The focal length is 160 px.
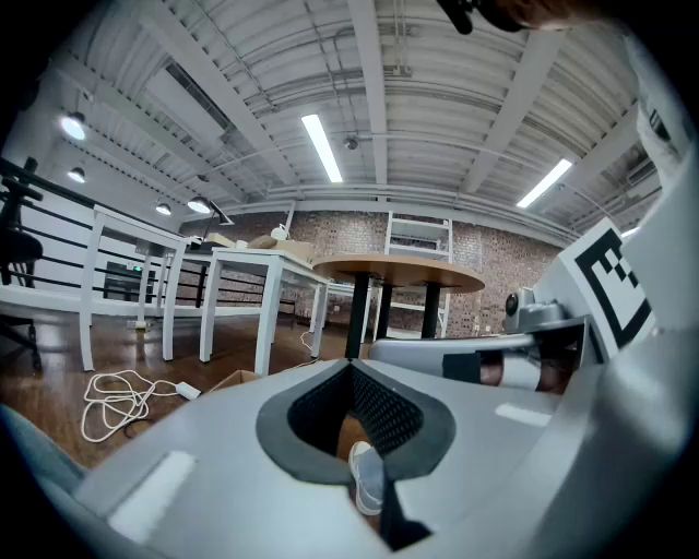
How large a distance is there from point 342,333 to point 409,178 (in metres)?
3.173

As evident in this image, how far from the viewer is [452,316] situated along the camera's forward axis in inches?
107.02

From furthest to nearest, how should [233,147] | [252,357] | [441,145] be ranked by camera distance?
[233,147] > [441,145] > [252,357]

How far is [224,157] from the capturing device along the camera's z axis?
2273 millimetres

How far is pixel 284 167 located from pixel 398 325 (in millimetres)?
3773

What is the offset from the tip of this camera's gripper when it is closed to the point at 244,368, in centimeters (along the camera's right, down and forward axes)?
(-71.3, 54.6, 80.8)

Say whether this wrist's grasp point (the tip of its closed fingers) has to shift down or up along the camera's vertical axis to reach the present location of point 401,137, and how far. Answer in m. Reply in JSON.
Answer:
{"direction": "up", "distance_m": 1.894}

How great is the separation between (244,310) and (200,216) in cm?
458.9

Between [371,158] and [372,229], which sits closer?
[371,158]

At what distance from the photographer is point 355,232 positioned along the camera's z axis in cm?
327.9

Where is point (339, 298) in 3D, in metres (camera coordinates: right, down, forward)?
(-0.189, 0.367, 3.129)

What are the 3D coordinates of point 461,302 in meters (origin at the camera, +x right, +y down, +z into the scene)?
(2.105, 0.440, 2.718)

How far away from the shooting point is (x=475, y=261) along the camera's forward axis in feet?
9.030

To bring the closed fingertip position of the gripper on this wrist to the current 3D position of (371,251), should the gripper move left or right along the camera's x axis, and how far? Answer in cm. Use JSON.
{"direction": "right", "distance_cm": 43.9}

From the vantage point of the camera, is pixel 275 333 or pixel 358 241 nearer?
pixel 275 333

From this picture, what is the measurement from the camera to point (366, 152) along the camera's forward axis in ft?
7.873

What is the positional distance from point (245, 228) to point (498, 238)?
606.7 cm

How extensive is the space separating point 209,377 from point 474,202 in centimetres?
416.1

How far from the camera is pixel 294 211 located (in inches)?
142.87

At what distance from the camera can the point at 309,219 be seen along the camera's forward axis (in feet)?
11.543

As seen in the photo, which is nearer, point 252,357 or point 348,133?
point 252,357

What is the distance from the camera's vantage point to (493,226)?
8.842ft

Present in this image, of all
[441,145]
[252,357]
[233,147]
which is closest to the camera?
[252,357]

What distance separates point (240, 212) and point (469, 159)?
5462mm

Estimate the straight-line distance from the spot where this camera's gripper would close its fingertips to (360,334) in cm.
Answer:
78.7

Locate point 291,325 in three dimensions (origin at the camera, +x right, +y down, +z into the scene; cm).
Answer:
(-95.7, 76.9, 258.4)

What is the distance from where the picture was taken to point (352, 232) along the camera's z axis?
329.3cm
